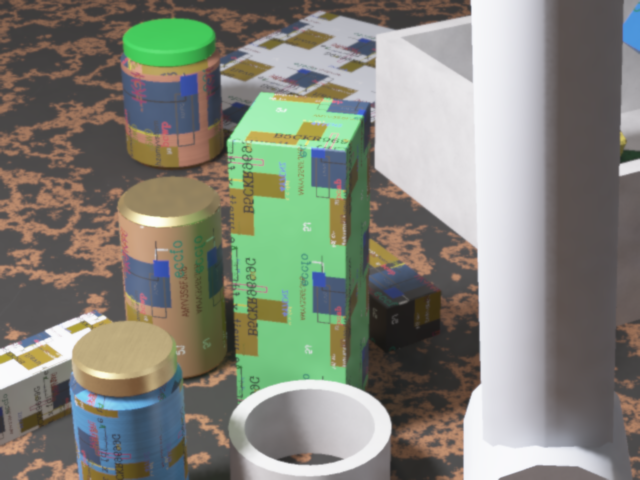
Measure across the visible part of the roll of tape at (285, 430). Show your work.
Real size ≈ 9.3 cm
Edge pixels: (229, 430), (390, 430)
Size in the image = 390 − 229 = 161 px
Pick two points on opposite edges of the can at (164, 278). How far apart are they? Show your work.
Real size ≈ 6.5 cm
Edge pixels: (123, 280), (223, 276)
Size in the image = √((223 − 123)² + (280 − 276)²) = 100 px
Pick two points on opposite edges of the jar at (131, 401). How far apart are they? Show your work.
Real size ≈ 6.0 cm
Edge pixels: (72, 405), (183, 398)
Size in the image = √((183 − 72)² + (405 − 398)²) = 111 px
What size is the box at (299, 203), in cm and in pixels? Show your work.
Real size ≈ 17.2 cm
Edge pixels: (299, 96), (299, 380)
Size in the image = 380 − 96 = 284 px
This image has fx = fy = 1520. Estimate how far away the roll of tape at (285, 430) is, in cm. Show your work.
Depth = focal length × real size ÷ size in the image = 1520 × 9.3 ÷ 161 = 87.8 cm
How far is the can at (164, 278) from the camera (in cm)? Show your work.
Depth = focal length × real size ÷ size in the image = 1520 × 6.5 ÷ 100 = 98.8 cm
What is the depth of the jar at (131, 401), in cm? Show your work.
Depth = focal length × real size ÷ size in the image = 1520 × 6.0 ÷ 111 = 82.2 cm
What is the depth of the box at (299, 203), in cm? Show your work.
Depth = focal length × real size ÷ size in the image = 1520 × 17.2 ÷ 284 = 92.1 cm
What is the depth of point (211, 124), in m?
1.28
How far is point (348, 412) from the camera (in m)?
0.92
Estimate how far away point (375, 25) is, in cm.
158.4
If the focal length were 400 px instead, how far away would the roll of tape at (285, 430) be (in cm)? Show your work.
Depth = focal length × real size ÷ size in the image = 400 × 9.3 ÷ 161 = 23.1 cm
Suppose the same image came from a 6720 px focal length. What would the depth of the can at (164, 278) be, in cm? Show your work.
Depth = focal length × real size ÷ size in the image = 6720 × 6.5 ÷ 100 = 436.8 cm
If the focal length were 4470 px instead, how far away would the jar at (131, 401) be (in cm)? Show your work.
Depth = focal length × real size ÷ size in the image = 4470 × 6.0 ÷ 111 = 241.6 cm
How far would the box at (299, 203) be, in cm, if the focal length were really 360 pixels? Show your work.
Depth = focal length × real size ÷ size in the image = 360 × 17.2 ÷ 284 = 21.8 cm
